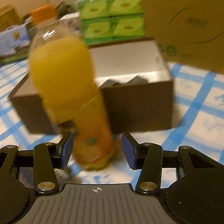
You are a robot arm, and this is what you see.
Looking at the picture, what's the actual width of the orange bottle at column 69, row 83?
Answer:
around 78 mm
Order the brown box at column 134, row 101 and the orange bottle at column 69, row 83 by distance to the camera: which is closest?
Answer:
the orange bottle
